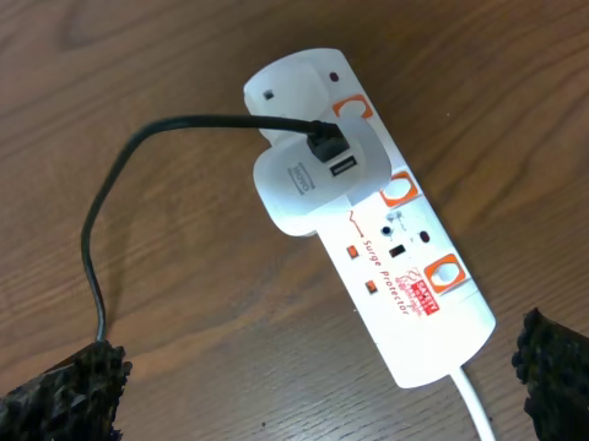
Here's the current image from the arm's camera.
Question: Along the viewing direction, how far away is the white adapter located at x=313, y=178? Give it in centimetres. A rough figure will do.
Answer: Maybe 20 cm.

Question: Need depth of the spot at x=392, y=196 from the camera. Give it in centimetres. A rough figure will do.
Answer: Somewhere near 23 cm.

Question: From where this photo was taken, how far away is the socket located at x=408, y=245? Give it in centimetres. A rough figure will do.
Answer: Roughly 22 cm from the viewpoint.

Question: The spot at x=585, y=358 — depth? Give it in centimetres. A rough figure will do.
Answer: Its depth is about 7 cm.

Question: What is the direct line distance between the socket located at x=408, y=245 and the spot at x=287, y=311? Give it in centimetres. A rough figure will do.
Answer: Roughly 9 cm in a straight line.

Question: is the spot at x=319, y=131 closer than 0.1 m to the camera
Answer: No

